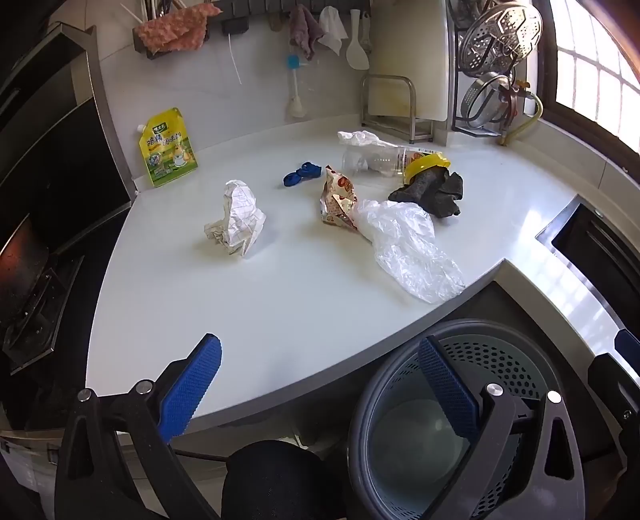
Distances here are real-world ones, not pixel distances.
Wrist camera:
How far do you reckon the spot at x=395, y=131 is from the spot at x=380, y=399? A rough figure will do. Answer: 0.60 m.
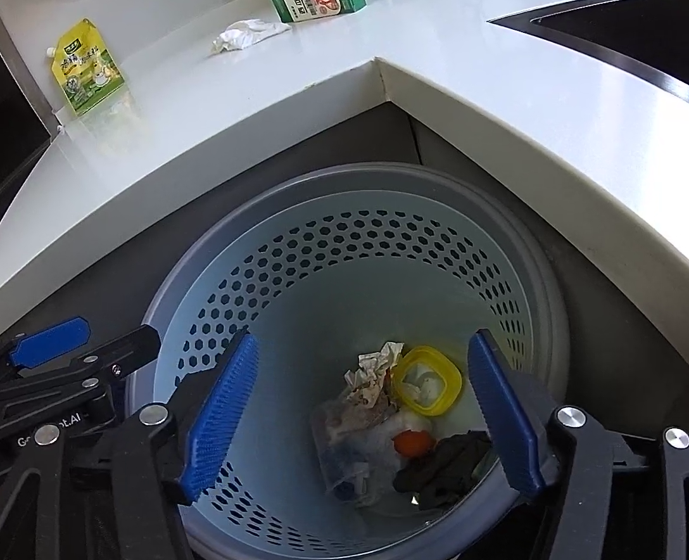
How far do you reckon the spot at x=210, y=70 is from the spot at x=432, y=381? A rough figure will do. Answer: 0.43 m.
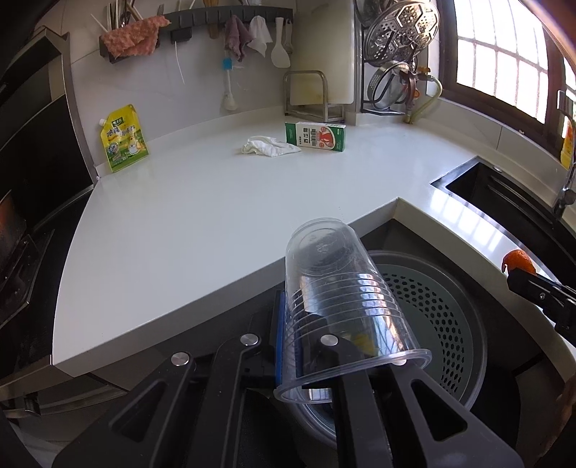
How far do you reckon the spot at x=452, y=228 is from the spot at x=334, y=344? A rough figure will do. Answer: 0.25 m.
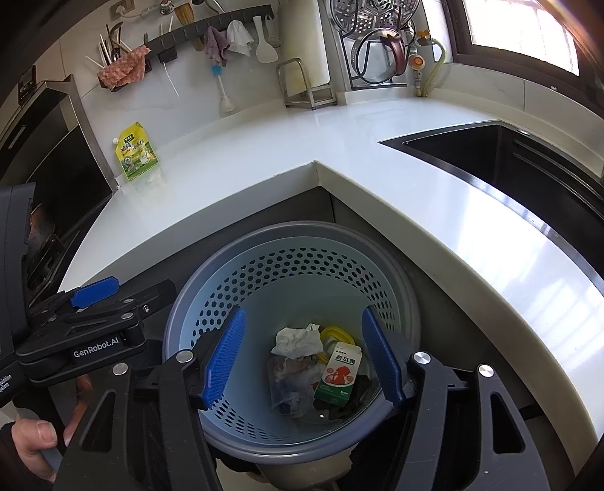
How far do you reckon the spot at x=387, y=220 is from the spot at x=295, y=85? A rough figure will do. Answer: 0.64 m.
